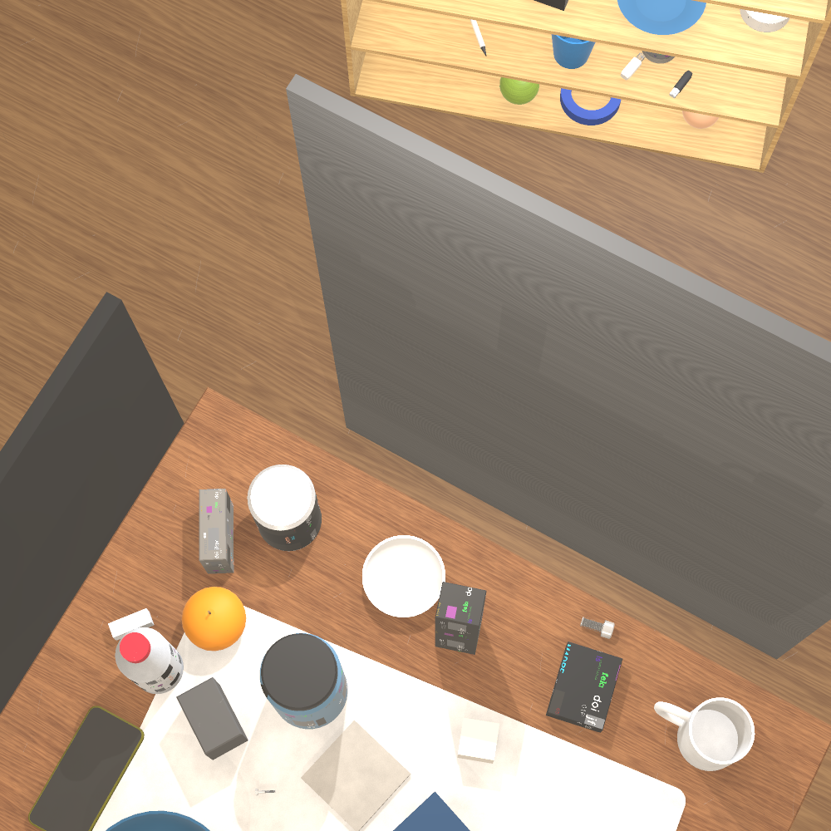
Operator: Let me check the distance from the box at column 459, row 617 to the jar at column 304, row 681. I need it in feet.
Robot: 0.6
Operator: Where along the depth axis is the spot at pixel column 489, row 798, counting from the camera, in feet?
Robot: 5.6
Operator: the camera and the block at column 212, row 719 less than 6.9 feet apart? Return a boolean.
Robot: true
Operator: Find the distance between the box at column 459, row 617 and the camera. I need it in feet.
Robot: 5.2
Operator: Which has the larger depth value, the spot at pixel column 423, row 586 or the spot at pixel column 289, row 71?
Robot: spot at pixel column 289, row 71
